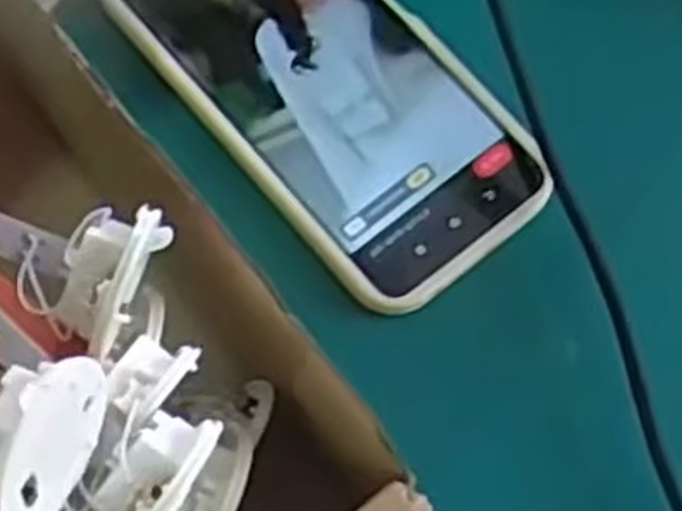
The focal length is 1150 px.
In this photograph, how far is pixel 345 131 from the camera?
39.0cm

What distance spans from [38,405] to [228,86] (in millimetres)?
190

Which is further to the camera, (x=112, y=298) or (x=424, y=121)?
(x=424, y=121)

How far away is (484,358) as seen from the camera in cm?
36.9

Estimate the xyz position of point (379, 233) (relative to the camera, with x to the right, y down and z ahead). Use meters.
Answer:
(0.013, -0.007, 0.379)

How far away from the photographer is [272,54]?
396 millimetres

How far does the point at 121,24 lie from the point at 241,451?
0.171 meters

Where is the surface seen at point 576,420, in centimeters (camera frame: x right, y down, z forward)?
(7.3, 5.2, 36.2)

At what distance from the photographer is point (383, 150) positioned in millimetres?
389

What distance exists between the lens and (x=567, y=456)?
1.184ft

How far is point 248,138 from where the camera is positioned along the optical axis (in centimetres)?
38.7

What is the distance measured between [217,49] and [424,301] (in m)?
0.112

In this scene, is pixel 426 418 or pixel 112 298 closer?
pixel 112 298

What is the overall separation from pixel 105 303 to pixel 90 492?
0.142 ft

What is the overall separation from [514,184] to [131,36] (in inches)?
5.49

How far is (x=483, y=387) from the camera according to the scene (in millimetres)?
368

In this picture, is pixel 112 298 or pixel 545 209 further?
pixel 545 209

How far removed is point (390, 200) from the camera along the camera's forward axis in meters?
0.383

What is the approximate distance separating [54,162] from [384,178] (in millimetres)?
113

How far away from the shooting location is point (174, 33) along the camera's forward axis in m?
0.398

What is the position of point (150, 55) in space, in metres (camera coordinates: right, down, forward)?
(-0.065, -0.068, 0.394)
